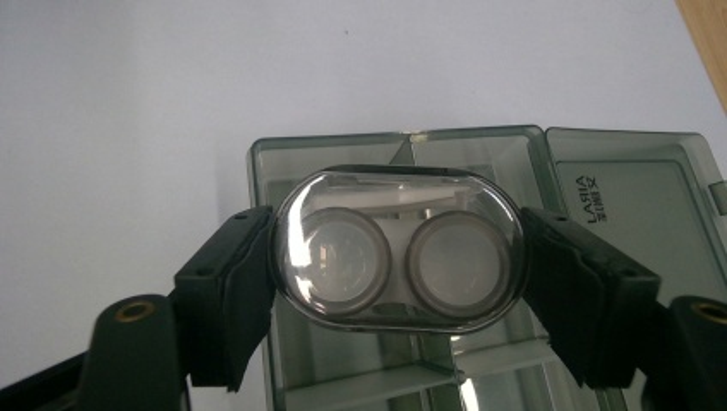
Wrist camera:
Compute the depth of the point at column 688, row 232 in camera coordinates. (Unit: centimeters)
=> 21.6 cm
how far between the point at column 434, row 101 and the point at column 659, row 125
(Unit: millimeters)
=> 155 mm
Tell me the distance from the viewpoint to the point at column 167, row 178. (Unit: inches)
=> 6.8 in
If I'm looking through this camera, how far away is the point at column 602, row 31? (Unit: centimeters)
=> 25.6 cm
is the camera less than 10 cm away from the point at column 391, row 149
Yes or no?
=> no
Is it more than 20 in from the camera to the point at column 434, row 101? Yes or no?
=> no
